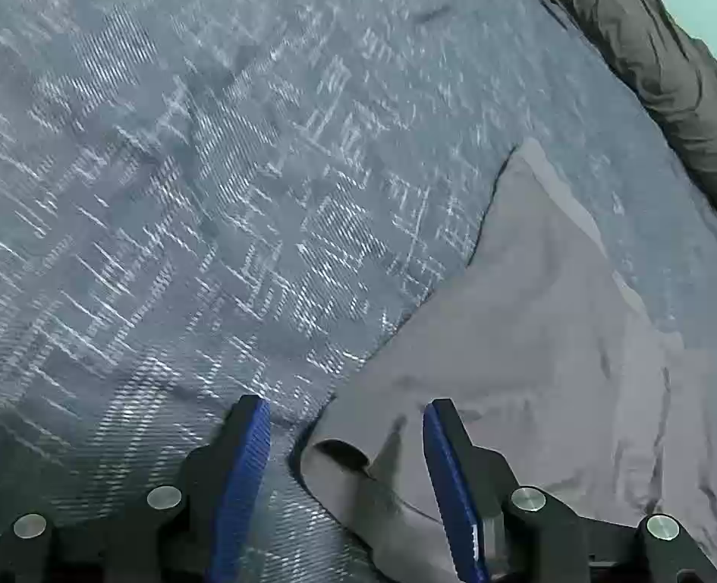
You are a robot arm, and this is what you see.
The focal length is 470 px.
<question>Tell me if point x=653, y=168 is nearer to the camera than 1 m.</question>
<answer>Yes.</answer>
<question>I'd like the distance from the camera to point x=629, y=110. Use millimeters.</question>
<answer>Roughly 675 mm from the viewpoint.</answer>
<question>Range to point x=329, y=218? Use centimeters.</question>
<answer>16.4 cm, roughly.</answer>
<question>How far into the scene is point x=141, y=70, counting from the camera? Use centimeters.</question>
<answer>Its depth is about 13.5 cm.</answer>
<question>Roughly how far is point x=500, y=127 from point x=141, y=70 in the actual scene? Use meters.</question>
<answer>approx 0.218 m</answer>
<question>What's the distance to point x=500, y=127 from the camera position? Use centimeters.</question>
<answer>Maybe 27.5 cm.</answer>
